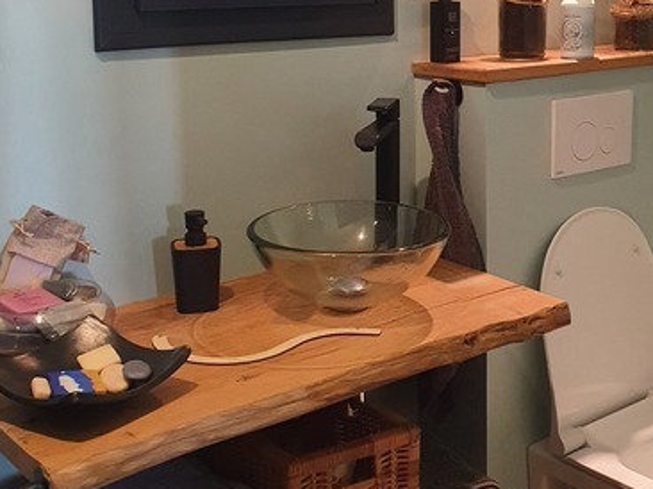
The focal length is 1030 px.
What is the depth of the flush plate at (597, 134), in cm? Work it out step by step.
Opposite edges: (591, 94), (591, 174)
Real size ≈ 16.0 cm
Size in the image = 174 - 94 = 80 px
Depth = focal length × real size / size in the image = 1030 × 16.0 / 80 = 206.0 cm
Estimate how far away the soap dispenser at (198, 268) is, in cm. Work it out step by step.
Opposite edges: (195, 209), (195, 314)
Real size ≈ 16.7 cm
Size in the image = 314 - 209 = 105 px
Depth = focal length × real size / size in the image = 1030 × 16.7 / 105 = 163.8 cm
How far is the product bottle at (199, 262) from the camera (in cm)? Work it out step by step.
Opposite edges: (193, 209), (199, 314)
Real size ≈ 16.7 cm
Size in the image = √((199 - 193)² + (314 - 209)²) = 105 px
Depth = focal length × real size / size in the image = 1030 × 16.7 / 105 = 163.8 cm
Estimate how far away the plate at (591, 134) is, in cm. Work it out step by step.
Opposite edges: (591, 94), (591, 173)
Real size ≈ 16.0 cm
Size in the image = 173 - 94 = 79 px
Depth = focal length × real size / size in the image = 1030 × 16.0 / 79 = 208.6 cm
